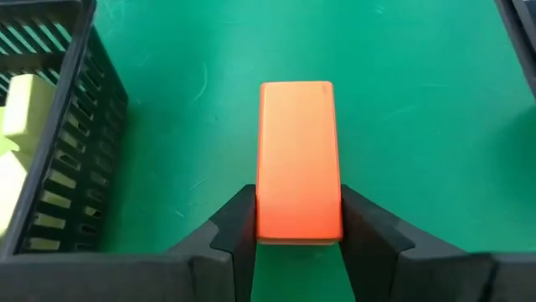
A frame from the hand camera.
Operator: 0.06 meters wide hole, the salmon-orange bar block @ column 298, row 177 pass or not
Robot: yes
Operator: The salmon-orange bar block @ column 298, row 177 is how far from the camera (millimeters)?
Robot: approximately 95 millimeters
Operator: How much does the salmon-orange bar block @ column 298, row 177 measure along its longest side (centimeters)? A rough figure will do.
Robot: approximately 6 centimeters
